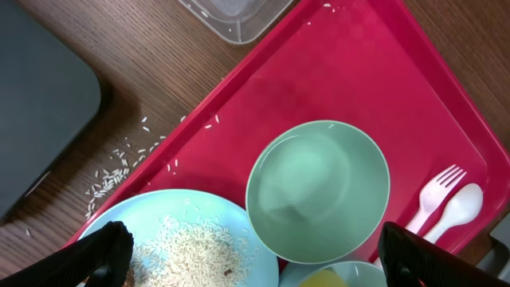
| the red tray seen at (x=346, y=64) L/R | Right |
